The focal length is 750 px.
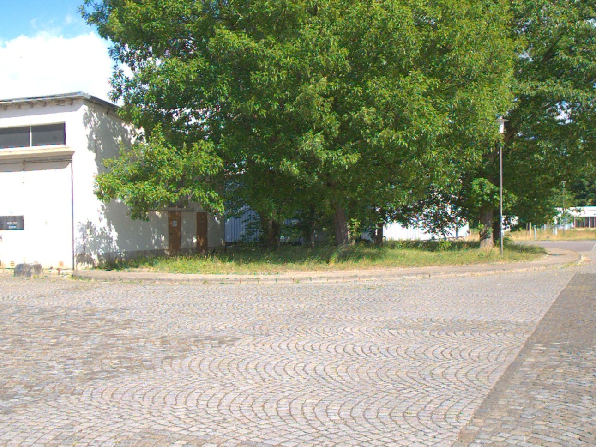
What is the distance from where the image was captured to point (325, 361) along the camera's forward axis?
840cm

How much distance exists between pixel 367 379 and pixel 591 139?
32.1m

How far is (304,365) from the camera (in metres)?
8.09

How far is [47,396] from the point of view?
6.84m

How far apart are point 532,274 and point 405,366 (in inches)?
592

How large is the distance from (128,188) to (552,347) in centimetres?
1600

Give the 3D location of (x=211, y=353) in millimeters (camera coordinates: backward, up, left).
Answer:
(-9063, -1500, 1049)

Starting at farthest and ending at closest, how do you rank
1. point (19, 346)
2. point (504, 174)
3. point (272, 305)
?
point (504, 174) → point (272, 305) → point (19, 346)

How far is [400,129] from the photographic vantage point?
70.2 ft

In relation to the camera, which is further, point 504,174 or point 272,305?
point 504,174

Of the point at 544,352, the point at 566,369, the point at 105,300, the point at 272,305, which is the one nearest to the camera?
the point at 566,369

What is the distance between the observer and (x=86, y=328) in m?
11.5

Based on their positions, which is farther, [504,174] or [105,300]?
[504,174]

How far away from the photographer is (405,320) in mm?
11689

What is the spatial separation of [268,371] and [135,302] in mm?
8298

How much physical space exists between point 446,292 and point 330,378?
9.65 meters

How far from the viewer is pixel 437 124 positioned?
21.0m

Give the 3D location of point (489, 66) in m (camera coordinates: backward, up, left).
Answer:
(-23.35, 4.70, -6.01)

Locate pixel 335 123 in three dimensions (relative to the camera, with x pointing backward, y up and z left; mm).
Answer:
(-20922, 2688, -1069)

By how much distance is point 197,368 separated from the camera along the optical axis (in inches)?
318

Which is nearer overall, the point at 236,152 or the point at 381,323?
the point at 381,323

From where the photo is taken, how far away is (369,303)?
14.6 m

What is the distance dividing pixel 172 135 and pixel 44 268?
570cm
